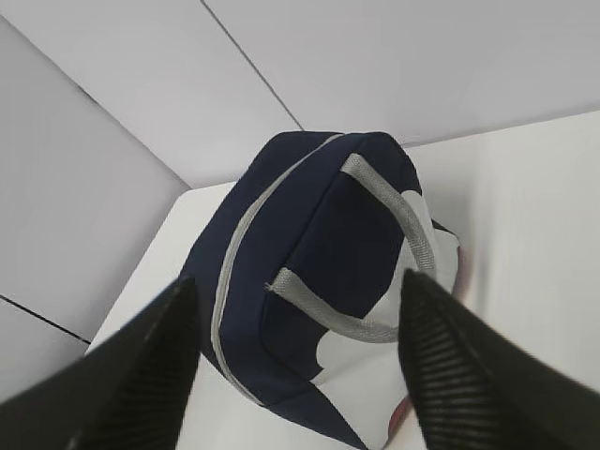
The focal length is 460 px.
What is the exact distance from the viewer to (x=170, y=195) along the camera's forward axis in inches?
42.01

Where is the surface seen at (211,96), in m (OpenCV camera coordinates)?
(-0.150, -0.184, 0.762)

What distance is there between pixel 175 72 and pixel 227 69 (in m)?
0.109

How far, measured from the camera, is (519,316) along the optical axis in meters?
0.426

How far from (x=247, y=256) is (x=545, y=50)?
0.379m

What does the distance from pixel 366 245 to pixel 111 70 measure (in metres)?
0.655

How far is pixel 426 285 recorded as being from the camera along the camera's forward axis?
0.353ft

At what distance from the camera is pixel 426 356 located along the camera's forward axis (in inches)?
3.87

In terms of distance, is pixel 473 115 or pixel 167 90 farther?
pixel 167 90

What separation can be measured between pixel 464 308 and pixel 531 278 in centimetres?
39.2

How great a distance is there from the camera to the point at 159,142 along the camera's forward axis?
3.159ft

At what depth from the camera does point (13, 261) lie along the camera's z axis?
833 mm

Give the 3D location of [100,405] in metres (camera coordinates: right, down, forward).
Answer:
(-0.029, 0.028, 0.066)

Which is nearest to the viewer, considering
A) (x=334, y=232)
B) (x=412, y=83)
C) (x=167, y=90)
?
(x=334, y=232)

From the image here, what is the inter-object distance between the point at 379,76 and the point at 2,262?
719mm

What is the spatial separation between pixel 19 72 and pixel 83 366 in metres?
0.937

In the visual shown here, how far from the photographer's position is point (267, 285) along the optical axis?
1.069ft

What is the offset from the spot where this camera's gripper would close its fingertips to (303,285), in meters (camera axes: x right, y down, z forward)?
(0.002, 0.031, 0.210)

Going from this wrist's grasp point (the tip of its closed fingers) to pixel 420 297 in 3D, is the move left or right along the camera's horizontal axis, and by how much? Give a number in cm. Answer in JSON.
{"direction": "right", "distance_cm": 2.7}

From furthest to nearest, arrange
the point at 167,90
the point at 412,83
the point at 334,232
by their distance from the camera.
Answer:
the point at 167,90
the point at 412,83
the point at 334,232

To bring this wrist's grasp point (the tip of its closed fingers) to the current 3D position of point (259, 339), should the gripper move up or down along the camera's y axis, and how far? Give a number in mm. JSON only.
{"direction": "down", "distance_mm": 68}

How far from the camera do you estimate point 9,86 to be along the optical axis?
2.711 feet

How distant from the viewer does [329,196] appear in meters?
0.361

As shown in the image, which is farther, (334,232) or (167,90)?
(167,90)

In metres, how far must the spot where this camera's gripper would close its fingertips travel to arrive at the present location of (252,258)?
0.240

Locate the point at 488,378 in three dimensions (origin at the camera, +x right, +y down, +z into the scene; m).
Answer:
(0.029, 0.027, 0.073)

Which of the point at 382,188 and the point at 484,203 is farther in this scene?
the point at 484,203
